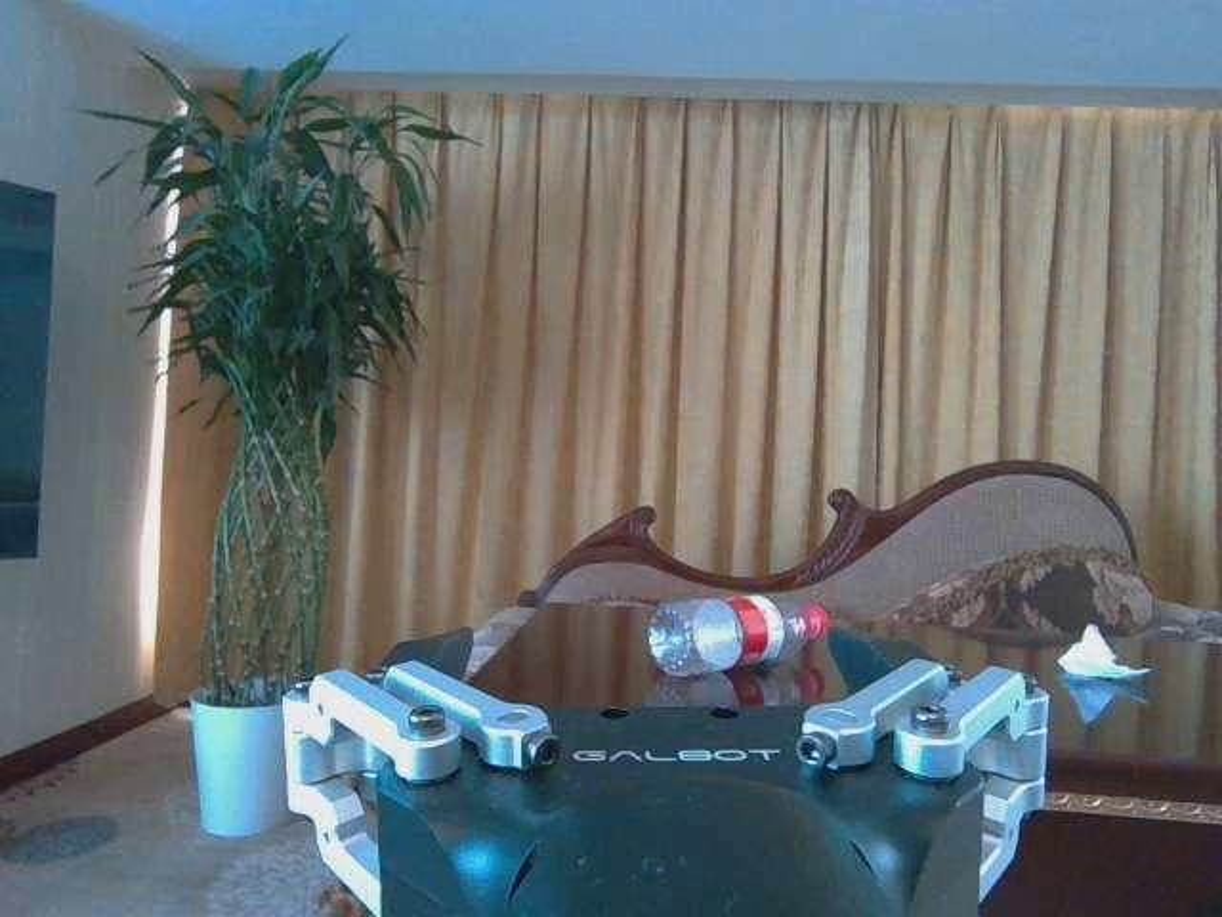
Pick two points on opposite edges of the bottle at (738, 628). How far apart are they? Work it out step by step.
True size ≈ 6.2 cm
Edge pixels: (735, 597), (743, 668)
Size in the image = sqrt((743 - 735)^2 + (668 - 597)^2) = 71 px
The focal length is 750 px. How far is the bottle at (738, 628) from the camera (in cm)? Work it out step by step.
Distance = focal length * true size / size in the image = 750 * 6.2 / 71 = 65.5 cm
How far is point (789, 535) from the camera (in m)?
2.58
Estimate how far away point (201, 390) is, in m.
2.67
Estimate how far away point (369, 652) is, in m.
2.59
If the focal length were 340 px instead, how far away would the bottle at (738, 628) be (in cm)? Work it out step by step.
Distance = focal length * true size / size in the image = 340 * 6.2 / 71 = 29.7 cm
